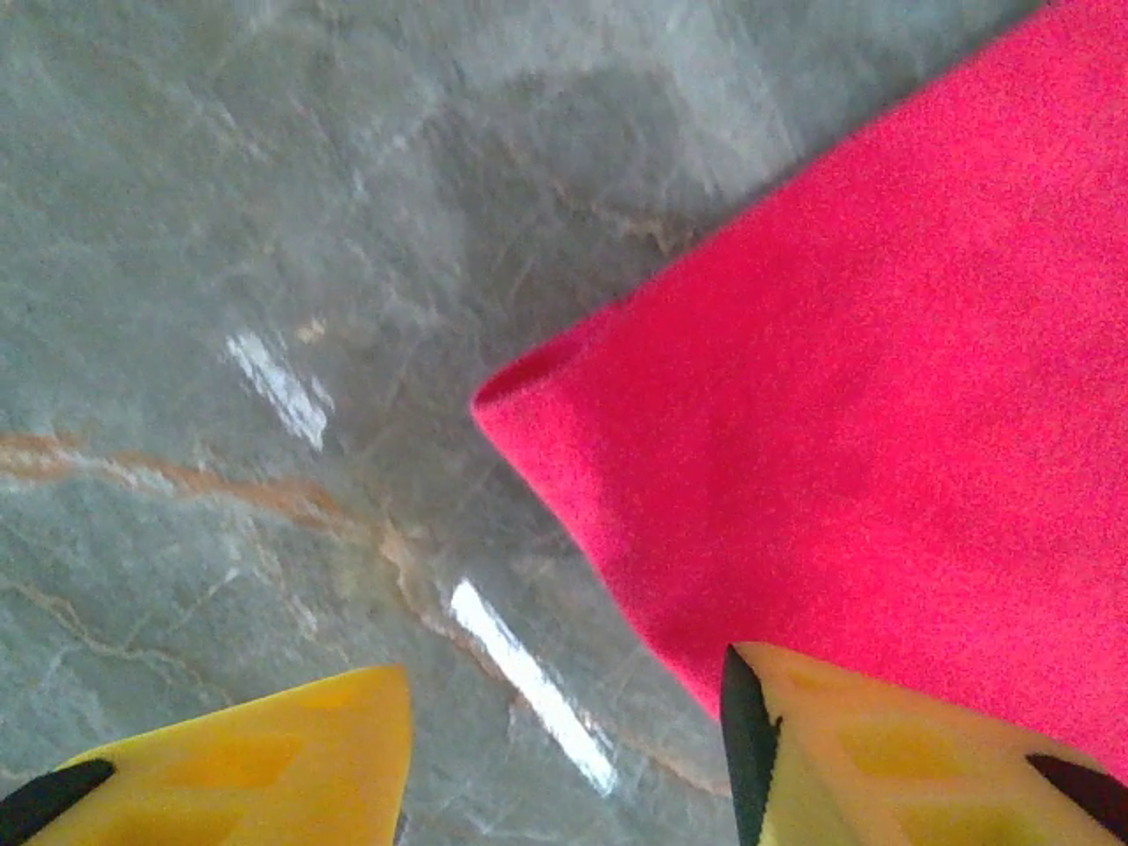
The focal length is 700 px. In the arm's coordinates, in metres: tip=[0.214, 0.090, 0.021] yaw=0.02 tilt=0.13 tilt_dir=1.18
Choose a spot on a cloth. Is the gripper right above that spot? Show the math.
Cloth: at (529, 392)
Spot straight below the gripper: (559, 619)
Error right in the picture ≈ -0.003 m
Error up in the picture ≈ 0.037 m
Picture right, in the arm's axes = (cos(yaw), sin(yaw)) = (cos(0.02), sin(0.02)) = (1.000, 0.020)
Picture up, in the arm's axes = (-sin(yaw), cos(yaw)) = (-0.020, 1.000)
Move = error right × picture right + error up × picture up = -0.003 × (1.000, 0.020) + 0.037 × (-0.020, 1.000) = (-0.004, 0.037) m
Goal = tip + move = (0.214, 0.090) + (-0.004, 0.037) = (0.210, 0.127) m
Distance to move = √((-0.004)² + 0.037²) = 0.037 m
Lined up (within 0.02 m)? 0.037 ≥ 0.02, so no
